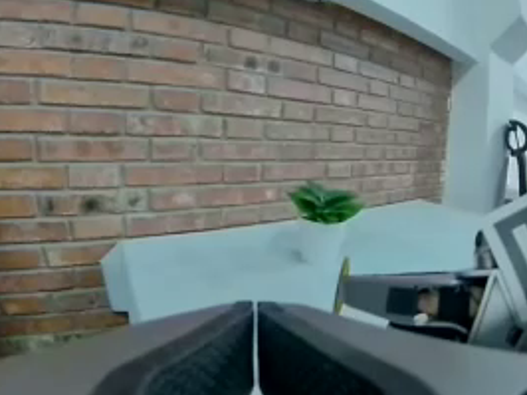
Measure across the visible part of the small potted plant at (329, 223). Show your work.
Real size ≈ 15.3 cm
Endpoints: (324, 187), (335, 259)
Size in the image = √((335 - 324)² + (259 - 187)²) = 73 px
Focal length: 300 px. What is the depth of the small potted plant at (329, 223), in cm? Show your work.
Distance = focal length · real size / size in the image = 300 · 15.3 / 73 = 62.9 cm
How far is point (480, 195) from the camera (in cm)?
123.5
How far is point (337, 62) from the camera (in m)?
0.921
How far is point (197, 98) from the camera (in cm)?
69.8
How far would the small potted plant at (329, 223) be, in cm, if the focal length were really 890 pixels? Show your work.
Distance = focal length · real size / size in the image = 890 · 15.3 / 73 = 186.5 cm
